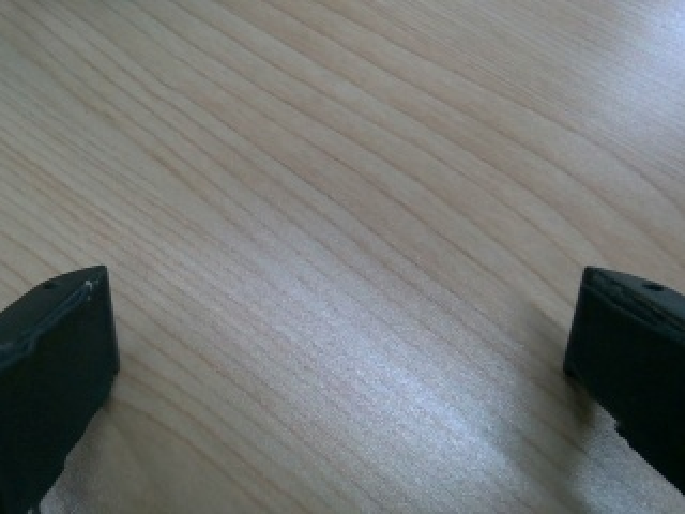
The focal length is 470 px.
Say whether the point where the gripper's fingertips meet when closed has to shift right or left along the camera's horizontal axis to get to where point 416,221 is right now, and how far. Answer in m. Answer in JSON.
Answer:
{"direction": "right", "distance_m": 0.020}

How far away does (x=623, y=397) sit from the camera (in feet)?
0.249

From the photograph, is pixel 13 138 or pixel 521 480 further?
pixel 13 138

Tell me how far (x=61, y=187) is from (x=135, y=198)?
0.020 meters

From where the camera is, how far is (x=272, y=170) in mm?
119

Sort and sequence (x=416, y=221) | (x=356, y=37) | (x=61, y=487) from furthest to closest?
(x=356, y=37) > (x=416, y=221) > (x=61, y=487)

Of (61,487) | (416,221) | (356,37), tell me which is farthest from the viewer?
(356,37)

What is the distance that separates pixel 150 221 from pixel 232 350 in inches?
1.52

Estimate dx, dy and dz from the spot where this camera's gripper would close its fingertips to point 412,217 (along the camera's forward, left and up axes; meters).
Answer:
(0.003, -0.019, 0.016)

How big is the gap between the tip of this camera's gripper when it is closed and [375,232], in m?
0.016

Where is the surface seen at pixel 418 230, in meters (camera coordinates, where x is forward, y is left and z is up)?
(0.114, -0.018, 0.006)

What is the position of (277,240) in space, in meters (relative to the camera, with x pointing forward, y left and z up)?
(0.110, 0.016, 0.004)

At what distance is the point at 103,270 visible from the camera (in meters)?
0.076

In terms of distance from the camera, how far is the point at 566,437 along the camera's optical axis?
0.096m

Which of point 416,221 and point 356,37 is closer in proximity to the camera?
point 416,221

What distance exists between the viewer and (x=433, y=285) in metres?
0.108

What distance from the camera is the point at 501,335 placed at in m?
0.104

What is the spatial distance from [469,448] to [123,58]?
138mm

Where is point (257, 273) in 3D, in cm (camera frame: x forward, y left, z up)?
(10.6, 2.0, -0.4)

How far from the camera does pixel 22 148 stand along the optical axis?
11.6 centimetres

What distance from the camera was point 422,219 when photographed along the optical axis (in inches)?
4.55

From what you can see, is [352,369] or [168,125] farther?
[168,125]

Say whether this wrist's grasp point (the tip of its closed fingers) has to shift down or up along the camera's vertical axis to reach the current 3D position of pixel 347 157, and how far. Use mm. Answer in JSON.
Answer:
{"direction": "up", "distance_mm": 32}

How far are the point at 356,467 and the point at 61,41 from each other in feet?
0.479

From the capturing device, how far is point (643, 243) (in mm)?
117
